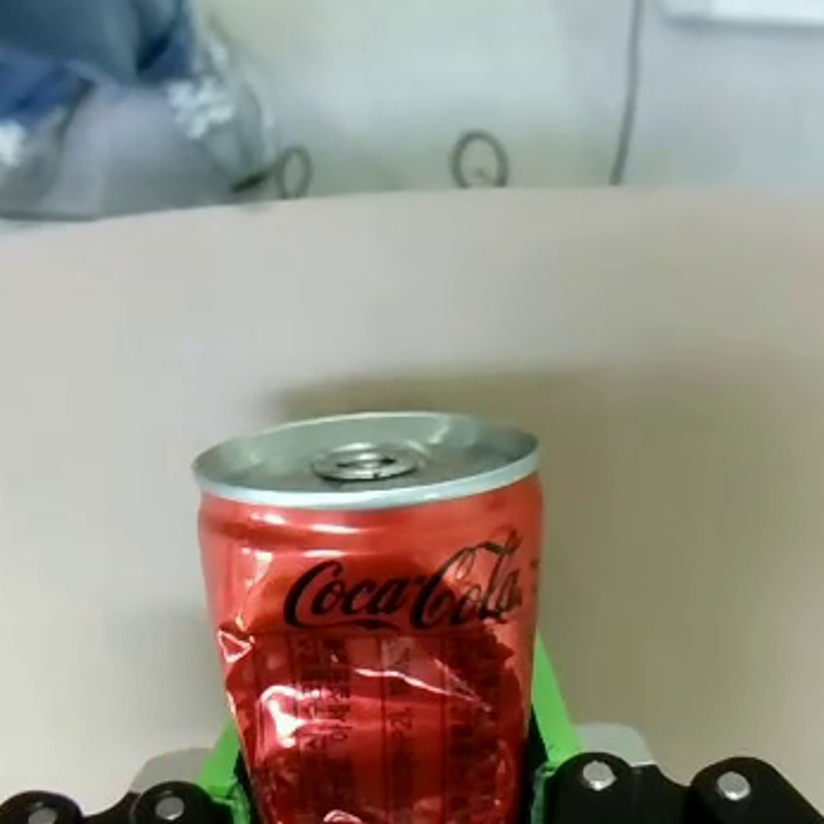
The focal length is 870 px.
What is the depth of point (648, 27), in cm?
88.1
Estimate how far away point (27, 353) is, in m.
0.151
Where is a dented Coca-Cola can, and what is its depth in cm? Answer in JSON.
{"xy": [365, 689], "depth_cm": 11.0}
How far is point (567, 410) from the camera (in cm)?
14.5
